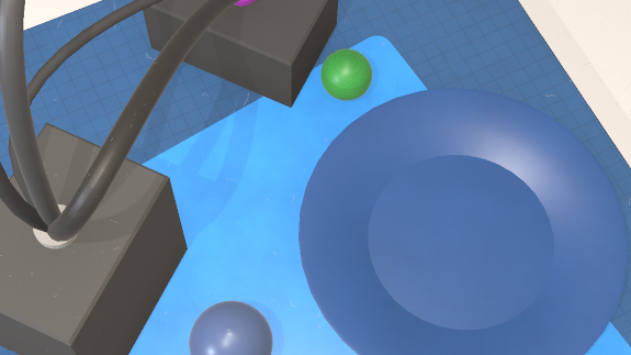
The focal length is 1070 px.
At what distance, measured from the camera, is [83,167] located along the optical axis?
2.189ft

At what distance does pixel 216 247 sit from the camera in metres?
0.785

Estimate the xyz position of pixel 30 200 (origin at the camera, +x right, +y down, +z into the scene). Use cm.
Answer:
(-16.9, 1.4, 63.8)

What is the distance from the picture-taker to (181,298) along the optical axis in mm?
769

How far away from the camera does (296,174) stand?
811mm

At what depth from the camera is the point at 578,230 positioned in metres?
0.786

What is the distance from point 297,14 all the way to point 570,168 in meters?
0.235

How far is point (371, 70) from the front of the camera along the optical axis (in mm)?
820

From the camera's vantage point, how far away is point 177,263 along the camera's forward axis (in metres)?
0.772

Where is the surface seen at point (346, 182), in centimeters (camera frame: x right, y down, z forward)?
(2.3, 0.4, 79.6)

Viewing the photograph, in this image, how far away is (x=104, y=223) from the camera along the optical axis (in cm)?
65.2

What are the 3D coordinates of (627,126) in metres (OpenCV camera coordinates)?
(0.472, -0.076, 1.606)

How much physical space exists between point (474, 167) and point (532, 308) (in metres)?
0.117

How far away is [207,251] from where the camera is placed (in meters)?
0.784
